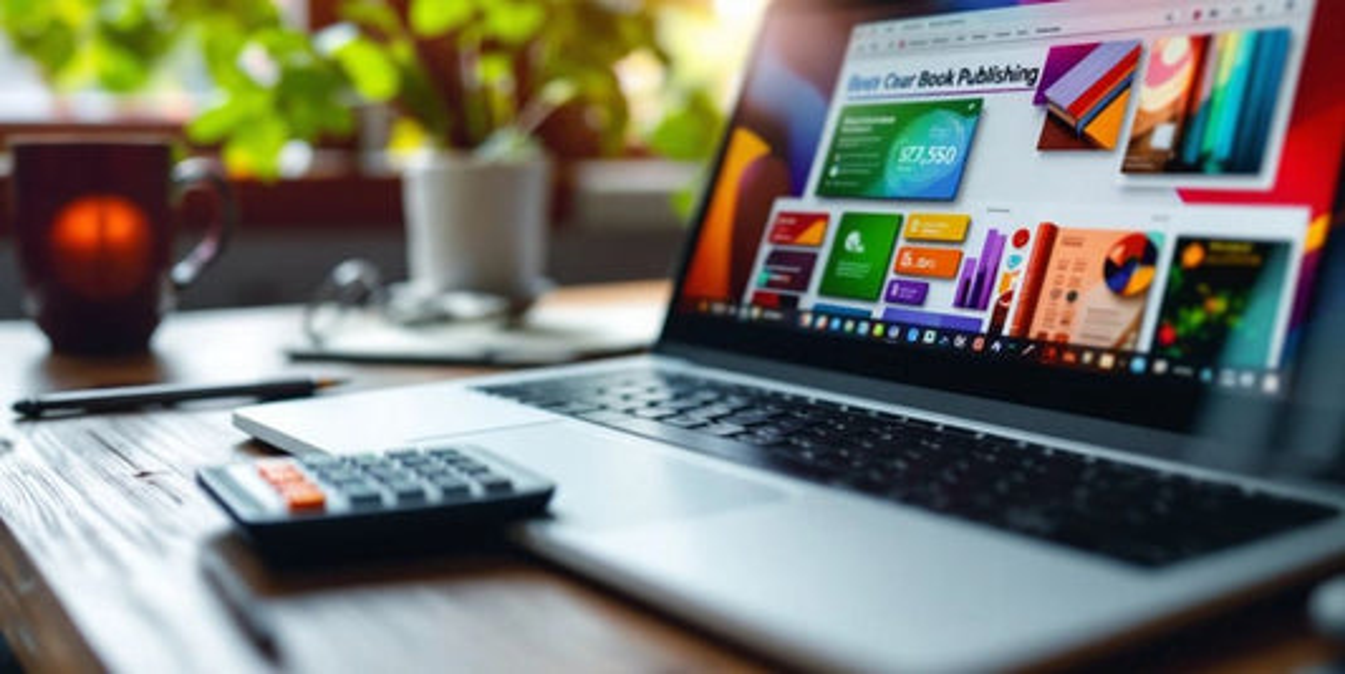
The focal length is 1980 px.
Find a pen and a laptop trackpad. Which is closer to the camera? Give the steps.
Pen: at (167, 395), depth ≈ 76.1 cm
Laptop trackpad: at (622, 475), depth ≈ 58.8 cm
Depths: 58.8 < 76.1
Closer to the camera: laptop trackpad
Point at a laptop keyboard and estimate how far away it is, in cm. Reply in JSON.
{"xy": [934, 468], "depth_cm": 58.3}
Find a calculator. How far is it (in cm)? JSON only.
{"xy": [374, 496], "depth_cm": 53.7}
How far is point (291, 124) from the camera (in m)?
1.007
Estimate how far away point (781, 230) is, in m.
0.767
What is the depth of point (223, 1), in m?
1.004
